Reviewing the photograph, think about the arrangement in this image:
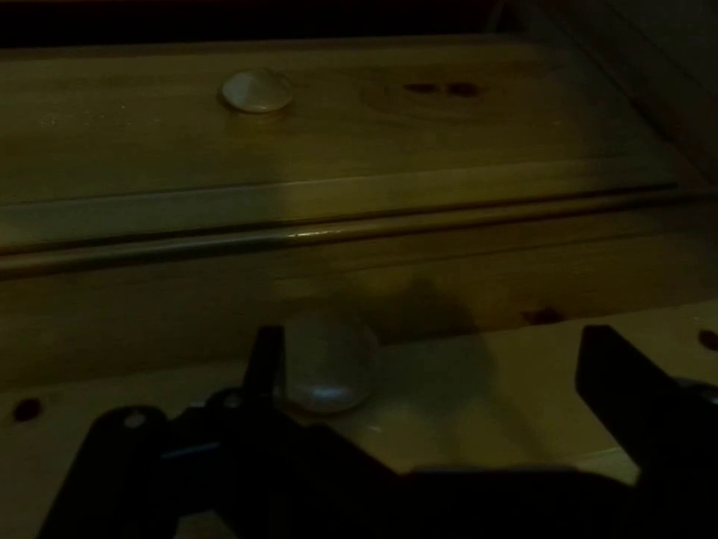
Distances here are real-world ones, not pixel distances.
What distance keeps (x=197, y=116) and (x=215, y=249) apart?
0.117 metres

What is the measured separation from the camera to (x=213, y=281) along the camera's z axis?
0.252 metres

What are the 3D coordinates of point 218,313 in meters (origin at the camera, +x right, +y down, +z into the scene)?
(-0.062, 0.019, 0.238)

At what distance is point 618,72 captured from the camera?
487mm

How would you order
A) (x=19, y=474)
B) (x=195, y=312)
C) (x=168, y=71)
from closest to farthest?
(x=19, y=474), (x=195, y=312), (x=168, y=71)

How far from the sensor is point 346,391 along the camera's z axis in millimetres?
201

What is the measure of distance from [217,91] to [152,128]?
5.5 cm

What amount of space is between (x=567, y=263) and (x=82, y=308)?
0.230m

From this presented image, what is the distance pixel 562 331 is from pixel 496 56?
0.904ft

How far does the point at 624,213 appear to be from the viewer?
0.318 metres

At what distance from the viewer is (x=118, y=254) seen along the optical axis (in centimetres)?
26.0

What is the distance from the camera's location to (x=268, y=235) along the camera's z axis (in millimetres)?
280

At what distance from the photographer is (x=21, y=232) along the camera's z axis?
265 millimetres

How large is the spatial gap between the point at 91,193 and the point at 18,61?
15.4cm

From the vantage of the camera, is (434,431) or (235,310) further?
(235,310)

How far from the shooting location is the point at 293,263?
264 millimetres

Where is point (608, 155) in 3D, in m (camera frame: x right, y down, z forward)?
(0.163, -0.075, 0.370)

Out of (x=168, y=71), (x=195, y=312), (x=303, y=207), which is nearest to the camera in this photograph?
(x=195, y=312)

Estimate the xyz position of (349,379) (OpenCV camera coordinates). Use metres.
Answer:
(-0.004, 0.041, 0.203)

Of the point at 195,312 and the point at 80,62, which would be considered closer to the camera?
the point at 195,312

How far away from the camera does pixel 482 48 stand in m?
0.447

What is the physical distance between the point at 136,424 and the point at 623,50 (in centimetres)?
54.9
